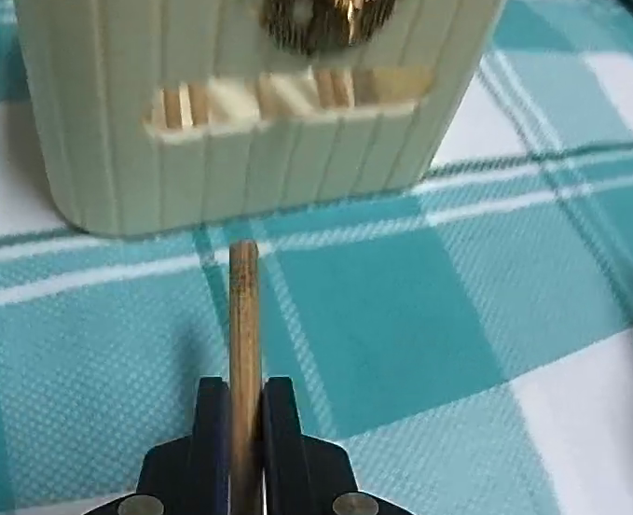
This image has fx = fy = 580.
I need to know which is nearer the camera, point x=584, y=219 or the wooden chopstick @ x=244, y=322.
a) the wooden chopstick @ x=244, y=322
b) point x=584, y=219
a
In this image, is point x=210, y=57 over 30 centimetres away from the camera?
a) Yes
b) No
b
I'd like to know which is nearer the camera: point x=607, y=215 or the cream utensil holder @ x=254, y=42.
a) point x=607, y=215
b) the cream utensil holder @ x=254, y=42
b
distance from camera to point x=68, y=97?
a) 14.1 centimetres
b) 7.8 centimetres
a
